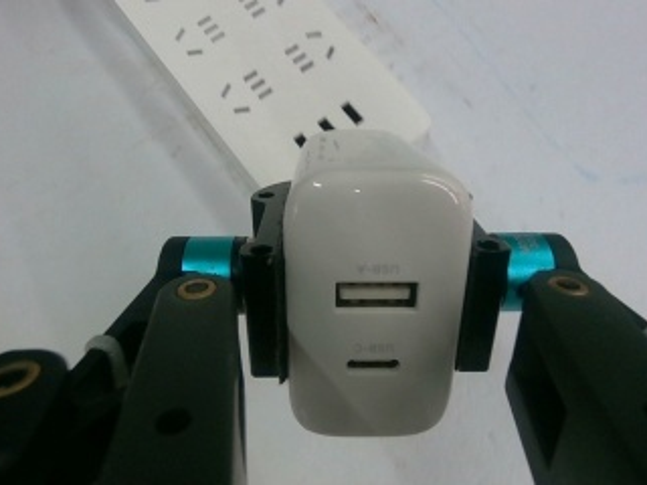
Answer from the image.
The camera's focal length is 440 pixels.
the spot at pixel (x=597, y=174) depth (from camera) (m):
0.234
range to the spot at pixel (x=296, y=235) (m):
0.081
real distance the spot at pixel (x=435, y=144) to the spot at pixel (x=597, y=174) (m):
0.087
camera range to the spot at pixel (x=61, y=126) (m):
0.241
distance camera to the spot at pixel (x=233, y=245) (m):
0.096
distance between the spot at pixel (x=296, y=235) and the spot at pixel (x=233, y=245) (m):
0.020
